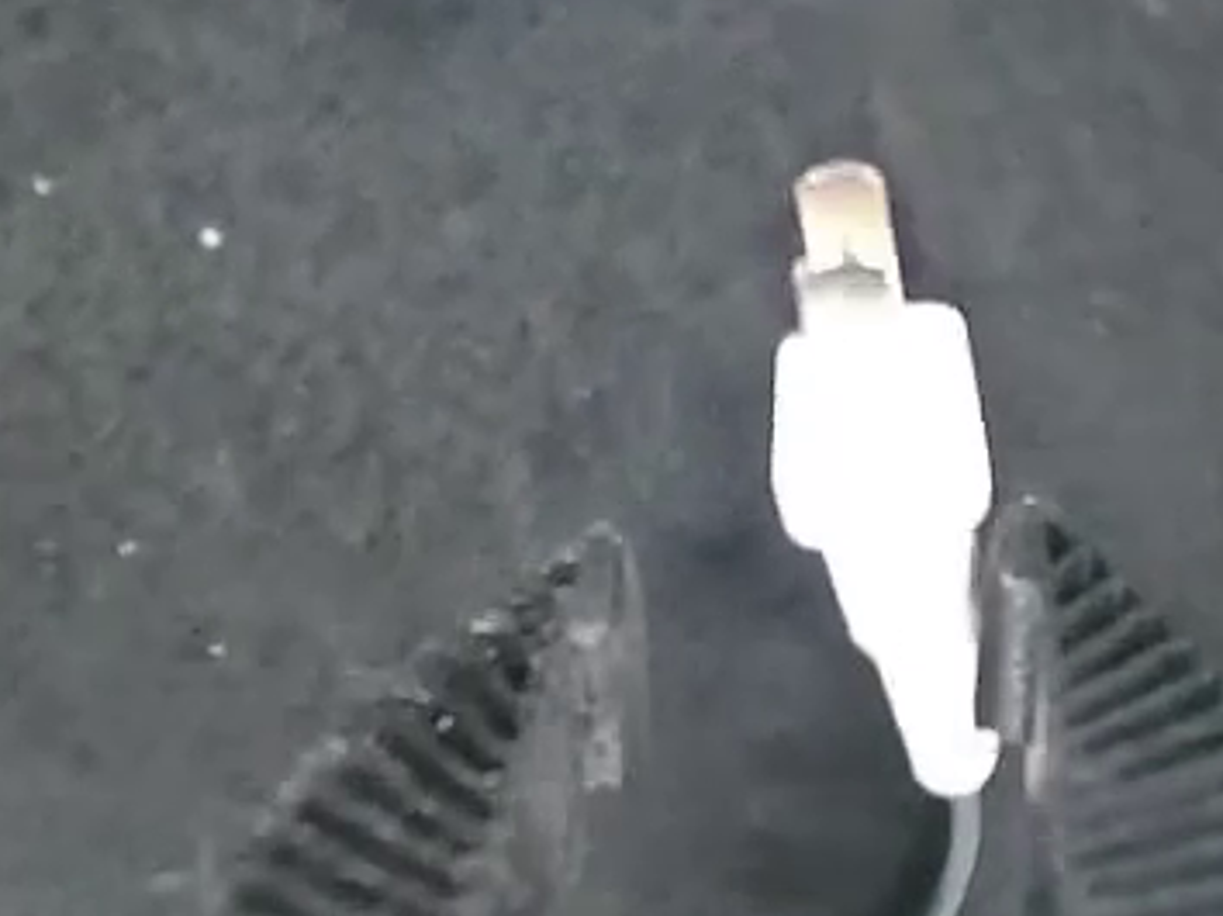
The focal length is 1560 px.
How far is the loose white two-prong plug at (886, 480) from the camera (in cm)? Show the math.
Real span ≈ 1.7 cm
Endpoints: (772, 482), (989, 479)
Apparent span = √((989 - 772)² + (482 - 479)²) = 217 px
Distance = focal length · real span / apparent span = 1560 · 1.7 / 217 = 12.2 cm
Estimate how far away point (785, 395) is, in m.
0.12
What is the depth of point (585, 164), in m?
0.12
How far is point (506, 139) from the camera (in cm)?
11.3
